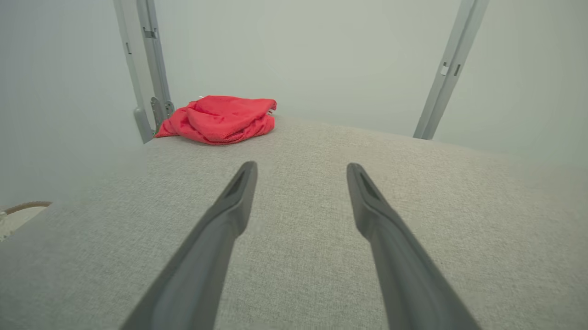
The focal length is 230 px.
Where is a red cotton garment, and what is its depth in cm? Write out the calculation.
Location: (219, 119)
Edge pixels: (170, 117), (273, 123)
Size in pixels = sqrt((273 - 170)**2 + (123 - 117)**2) = 103 px
Actual size ~ 18.8 cm
Depth = focal length * actual size / size in pixels = 230 * 18.8 / 103 = 42.0 cm
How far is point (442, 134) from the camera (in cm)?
78.3
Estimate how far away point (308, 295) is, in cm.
19.2
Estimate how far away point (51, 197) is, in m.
0.589
